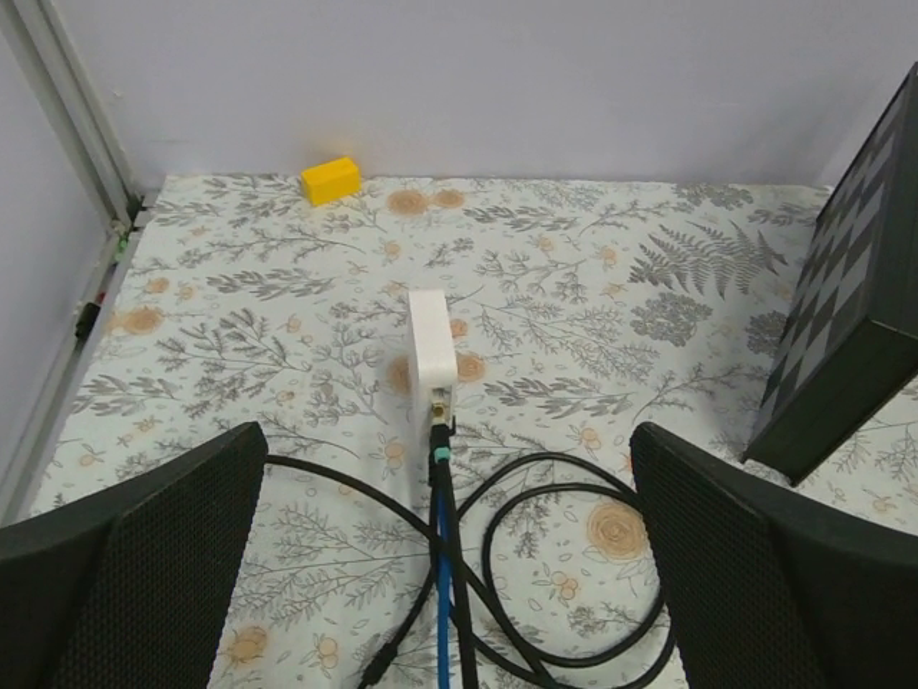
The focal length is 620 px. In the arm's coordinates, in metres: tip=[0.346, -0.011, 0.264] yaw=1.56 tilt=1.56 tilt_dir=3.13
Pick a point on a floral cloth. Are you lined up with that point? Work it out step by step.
Floral cloth: pixel (618, 280)
Going straight down, the gripper lands at: (438, 657)
Gap right in the picture ~ 0.152 m
Gap up in the picture ~ 0.310 m
Picture right, in the arm's axes = (cos(yaw), sin(yaw)) = (cos(1.56), sin(1.56)) = (0.011, 1.000)
Picture up, in the arm's axes = (-sin(yaw), cos(yaw)) = (-1.000, 0.011)
Move = gap right * picture right + gap up * picture up = 0.152 * (0.011, 1.000) + 0.310 * (-1.000, 0.011) = (-0.308, 0.155) m
Target = tip + move = (0.346, -0.011) + (-0.308, 0.155) = (0.038, 0.144) m
Length of the move = sqrt((-0.308)**2 + 0.155**2) = 0.345 m
Lined up (within 0.02 m)? 0.345 >= 0.02, so no
